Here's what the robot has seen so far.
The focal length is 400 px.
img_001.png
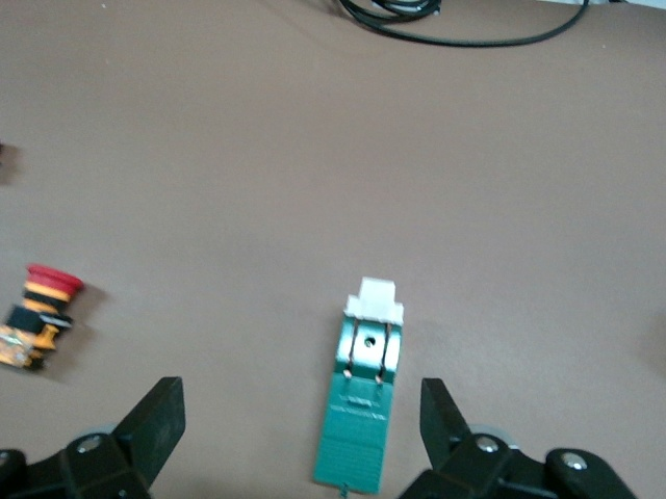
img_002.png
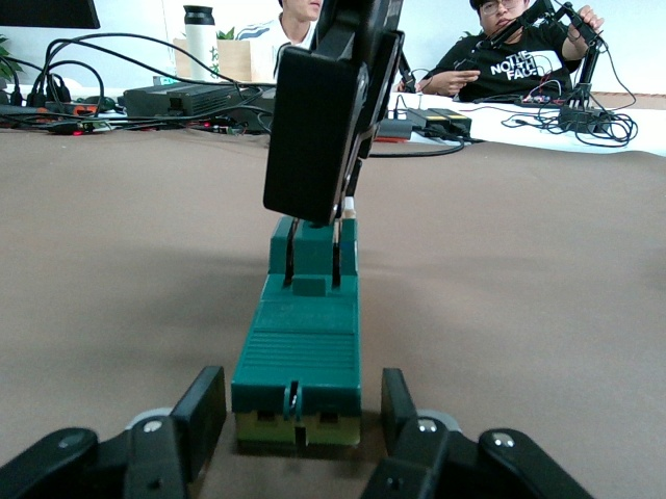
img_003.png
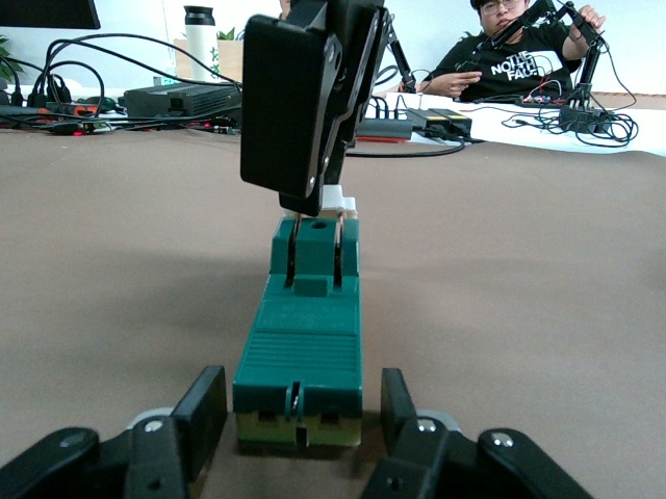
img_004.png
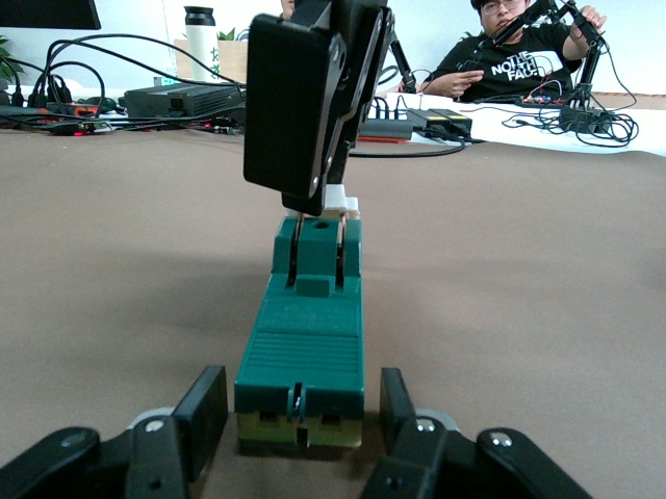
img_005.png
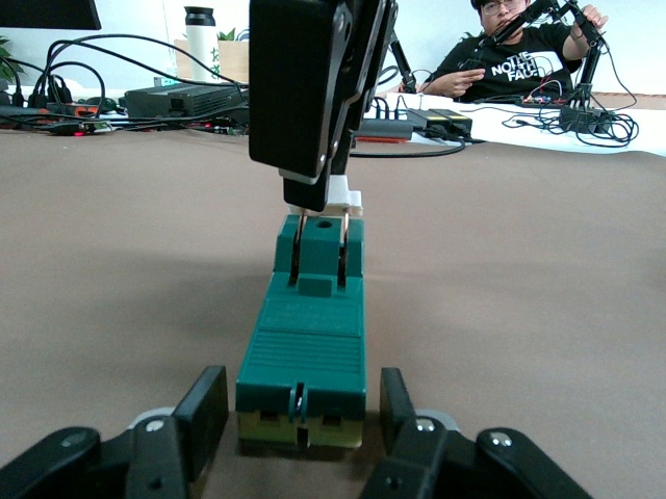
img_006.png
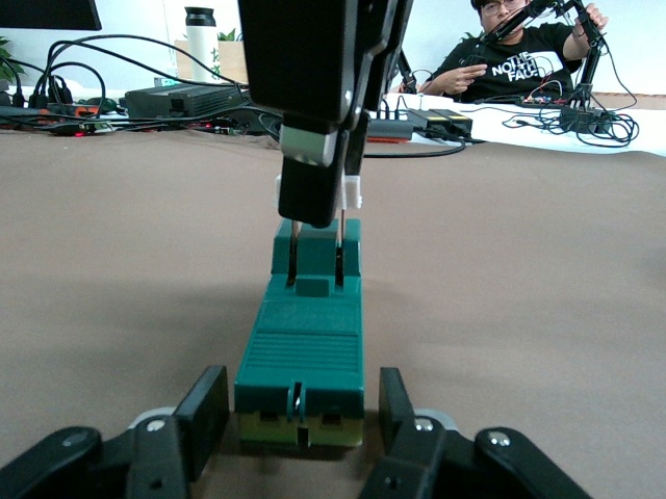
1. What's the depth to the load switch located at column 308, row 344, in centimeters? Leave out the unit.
14.9
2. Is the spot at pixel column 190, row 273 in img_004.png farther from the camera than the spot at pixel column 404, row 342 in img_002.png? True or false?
true
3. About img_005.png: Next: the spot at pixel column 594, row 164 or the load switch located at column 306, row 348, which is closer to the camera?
load switch located at column 306, row 348
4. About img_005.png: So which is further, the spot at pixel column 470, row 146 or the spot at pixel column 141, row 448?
spot at pixel column 470, row 146
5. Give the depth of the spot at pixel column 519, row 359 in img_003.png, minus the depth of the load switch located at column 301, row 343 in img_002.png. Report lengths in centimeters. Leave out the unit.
3.8
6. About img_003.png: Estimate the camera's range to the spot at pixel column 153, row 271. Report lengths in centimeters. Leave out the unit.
25.0
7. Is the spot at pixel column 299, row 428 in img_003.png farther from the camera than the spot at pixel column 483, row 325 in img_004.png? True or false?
false
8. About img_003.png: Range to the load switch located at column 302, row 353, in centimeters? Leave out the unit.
14.4
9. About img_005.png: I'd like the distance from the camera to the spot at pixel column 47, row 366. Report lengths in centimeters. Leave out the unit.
17.5
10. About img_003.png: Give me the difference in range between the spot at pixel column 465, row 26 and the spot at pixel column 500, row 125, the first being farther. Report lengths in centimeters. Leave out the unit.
122.9
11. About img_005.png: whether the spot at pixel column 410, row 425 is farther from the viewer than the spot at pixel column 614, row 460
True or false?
false
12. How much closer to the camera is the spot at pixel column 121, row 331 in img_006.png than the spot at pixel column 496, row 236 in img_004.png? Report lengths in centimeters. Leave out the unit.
11.3
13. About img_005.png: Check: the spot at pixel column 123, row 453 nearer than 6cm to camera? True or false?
false
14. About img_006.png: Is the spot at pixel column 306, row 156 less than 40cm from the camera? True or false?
true
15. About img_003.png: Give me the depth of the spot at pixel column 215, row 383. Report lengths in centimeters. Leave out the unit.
14.3
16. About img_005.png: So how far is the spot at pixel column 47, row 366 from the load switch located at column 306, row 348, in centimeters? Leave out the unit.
12.0
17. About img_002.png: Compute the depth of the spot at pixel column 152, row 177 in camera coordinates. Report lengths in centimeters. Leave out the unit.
42.1
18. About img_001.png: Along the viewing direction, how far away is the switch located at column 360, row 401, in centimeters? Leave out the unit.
26.8
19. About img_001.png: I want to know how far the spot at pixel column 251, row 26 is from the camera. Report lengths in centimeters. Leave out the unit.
45.0
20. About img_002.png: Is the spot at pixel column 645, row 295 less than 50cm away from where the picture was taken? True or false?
true
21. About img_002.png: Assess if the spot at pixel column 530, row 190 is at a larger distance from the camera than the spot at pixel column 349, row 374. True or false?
true
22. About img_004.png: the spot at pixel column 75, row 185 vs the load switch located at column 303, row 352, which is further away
spot at pixel column 75, row 185
